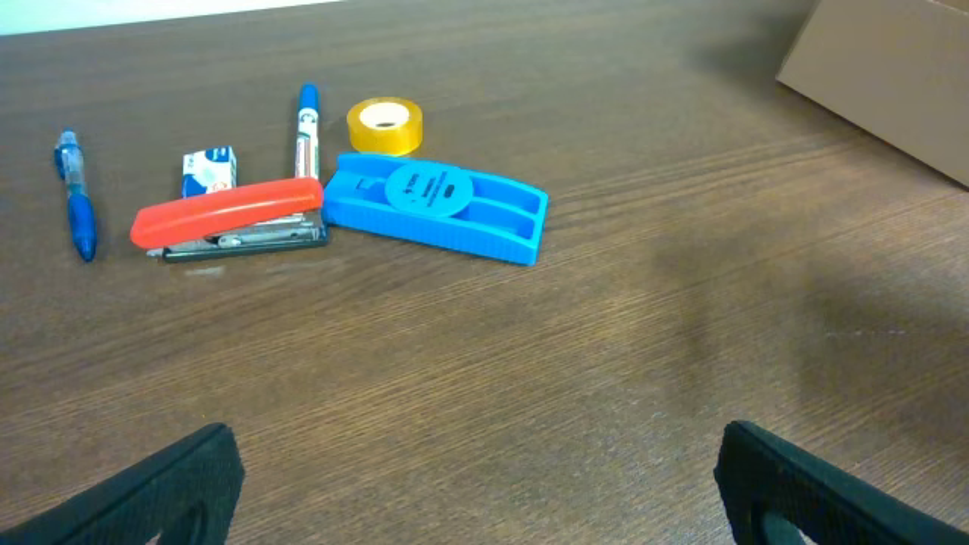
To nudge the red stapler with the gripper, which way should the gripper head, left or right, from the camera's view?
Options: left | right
left
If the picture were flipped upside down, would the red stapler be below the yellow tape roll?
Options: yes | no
no
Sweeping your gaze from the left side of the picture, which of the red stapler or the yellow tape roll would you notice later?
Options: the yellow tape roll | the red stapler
the yellow tape roll
